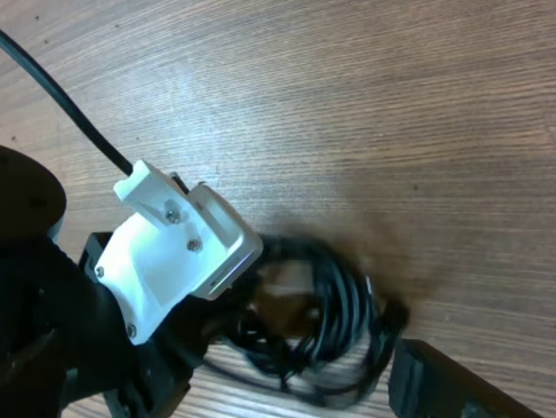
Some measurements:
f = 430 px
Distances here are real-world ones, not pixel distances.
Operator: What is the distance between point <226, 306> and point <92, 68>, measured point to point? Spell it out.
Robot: eleven inches
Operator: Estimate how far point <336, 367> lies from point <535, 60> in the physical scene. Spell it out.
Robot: nine inches
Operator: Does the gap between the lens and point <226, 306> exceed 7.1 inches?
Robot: yes
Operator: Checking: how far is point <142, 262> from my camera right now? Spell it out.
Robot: seven inches
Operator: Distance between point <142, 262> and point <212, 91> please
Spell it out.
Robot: seven inches
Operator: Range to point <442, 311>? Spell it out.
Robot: eleven inches
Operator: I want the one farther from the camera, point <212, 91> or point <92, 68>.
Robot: point <92, 68>
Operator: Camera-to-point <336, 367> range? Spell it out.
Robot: twelve inches
